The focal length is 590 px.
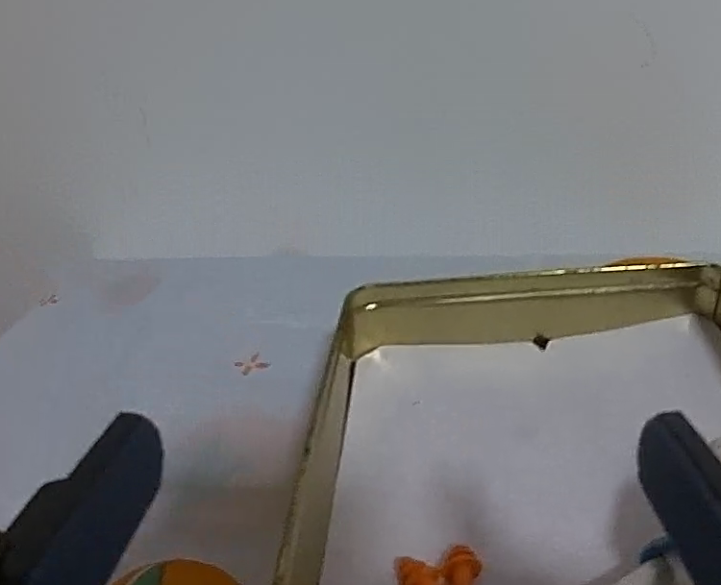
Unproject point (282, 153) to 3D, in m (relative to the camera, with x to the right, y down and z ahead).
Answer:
(-0.054, -0.094, 0.392)

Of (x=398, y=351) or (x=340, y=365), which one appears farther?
(x=398, y=351)

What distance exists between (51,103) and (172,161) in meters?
0.12

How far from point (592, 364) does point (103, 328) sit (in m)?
0.30

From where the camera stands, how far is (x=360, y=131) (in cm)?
37.2

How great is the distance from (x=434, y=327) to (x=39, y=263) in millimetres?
401

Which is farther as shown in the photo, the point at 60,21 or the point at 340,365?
the point at 60,21

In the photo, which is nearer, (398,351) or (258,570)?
(258,570)

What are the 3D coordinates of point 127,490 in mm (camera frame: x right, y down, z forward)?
(-40, 34, 93)

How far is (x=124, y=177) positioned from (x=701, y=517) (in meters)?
0.44

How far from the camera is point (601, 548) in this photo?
0.18 m

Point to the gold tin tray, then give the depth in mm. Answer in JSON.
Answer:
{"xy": [310, 480], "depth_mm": 184}

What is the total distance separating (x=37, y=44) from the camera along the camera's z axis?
0.38 metres

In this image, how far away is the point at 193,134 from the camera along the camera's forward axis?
0.40 metres

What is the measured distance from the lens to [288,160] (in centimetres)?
39.4

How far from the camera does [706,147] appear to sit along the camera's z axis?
12.70 inches

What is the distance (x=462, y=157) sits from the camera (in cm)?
36.6

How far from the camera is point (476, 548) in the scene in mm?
188
